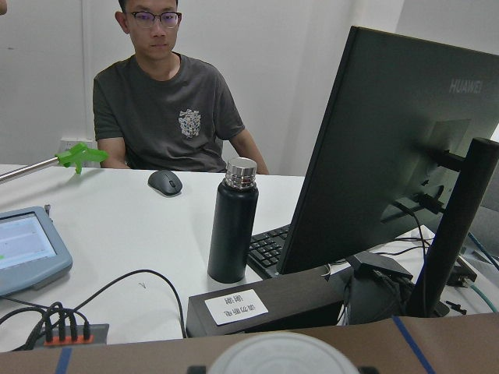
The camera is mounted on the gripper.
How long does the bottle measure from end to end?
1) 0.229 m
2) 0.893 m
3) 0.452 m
1)
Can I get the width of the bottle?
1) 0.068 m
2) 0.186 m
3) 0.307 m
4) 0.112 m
1)
